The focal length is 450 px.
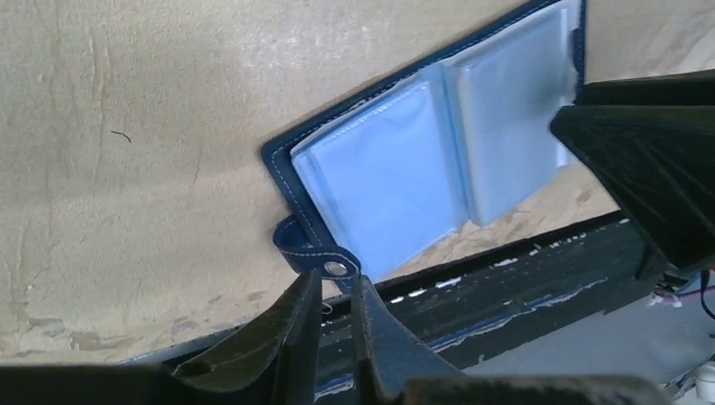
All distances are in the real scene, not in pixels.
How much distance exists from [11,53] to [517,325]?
0.346m

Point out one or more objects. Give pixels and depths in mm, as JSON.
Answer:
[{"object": "pale stud", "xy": [333, 264], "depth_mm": 193}]

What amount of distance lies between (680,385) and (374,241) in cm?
83.2

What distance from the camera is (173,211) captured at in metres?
0.175

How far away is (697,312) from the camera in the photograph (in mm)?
550

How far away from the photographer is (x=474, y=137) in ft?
0.658

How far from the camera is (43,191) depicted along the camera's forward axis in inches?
5.88

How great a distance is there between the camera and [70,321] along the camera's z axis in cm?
18.4

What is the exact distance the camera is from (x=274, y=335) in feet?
0.294

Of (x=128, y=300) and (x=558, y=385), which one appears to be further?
(x=128, y=300)

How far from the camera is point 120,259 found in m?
0.177

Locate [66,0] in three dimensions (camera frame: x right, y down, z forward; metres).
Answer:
(-0.081, -0.056, 0.123)

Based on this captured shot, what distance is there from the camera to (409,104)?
180 mm

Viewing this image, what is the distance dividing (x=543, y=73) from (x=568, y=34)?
19 millimetres

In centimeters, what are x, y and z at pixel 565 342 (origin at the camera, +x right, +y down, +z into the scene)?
(19.5, 13.1, 41.4)

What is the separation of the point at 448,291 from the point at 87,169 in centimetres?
21.4

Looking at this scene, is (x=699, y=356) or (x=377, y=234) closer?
(x=377, y=234)

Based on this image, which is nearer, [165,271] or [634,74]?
[165,271]
